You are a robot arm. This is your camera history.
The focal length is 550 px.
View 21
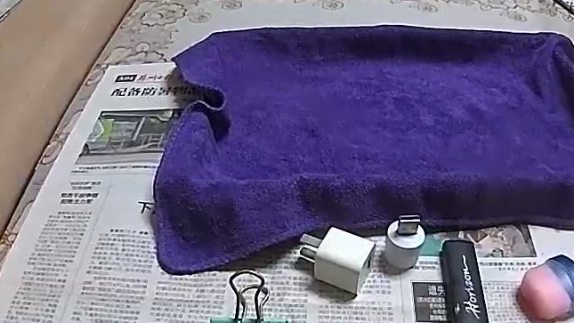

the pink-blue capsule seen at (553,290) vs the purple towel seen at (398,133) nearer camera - the pink-blue capsule
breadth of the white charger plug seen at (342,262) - 0.032 meters
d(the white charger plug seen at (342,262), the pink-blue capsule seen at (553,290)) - 0.129 meters
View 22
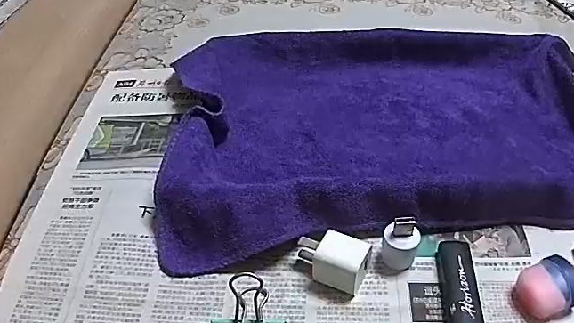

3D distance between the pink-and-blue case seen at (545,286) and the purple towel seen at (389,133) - 0.181 meters
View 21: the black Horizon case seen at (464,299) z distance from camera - 0.307 meters
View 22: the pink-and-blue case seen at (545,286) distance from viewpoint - 0.310 meters
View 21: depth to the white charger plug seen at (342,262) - 0.309 meters
